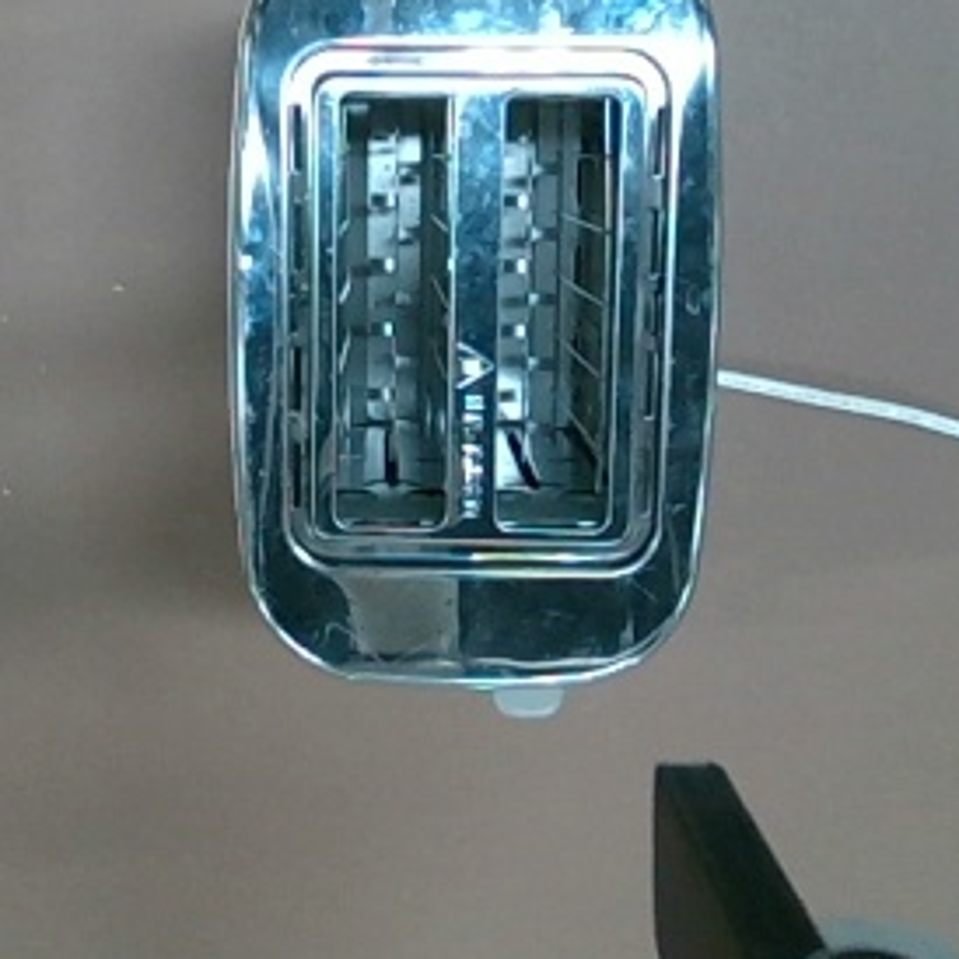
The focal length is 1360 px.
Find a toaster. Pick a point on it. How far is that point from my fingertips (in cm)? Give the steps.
Where the fingertips would meet: pixel (255, 792), depth ≈ 16.4 cm
Toaster: pixel (484, 299), depth ≈ 41.8 cm
Ahead = object depth − fingertip depth = 41.8 − 16.4 = 25.4 cm
Right of the fingertips ≈ 5.4 cm
Down from the fingertips ≈ -6.0 cm
Distance = √(ahead² + right² + down²) = √(25.4² + 5.4² + (-6.0)²) = 26.7 cm
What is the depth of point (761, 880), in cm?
12.2
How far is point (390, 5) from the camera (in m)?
0.406
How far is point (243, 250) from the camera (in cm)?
42.3
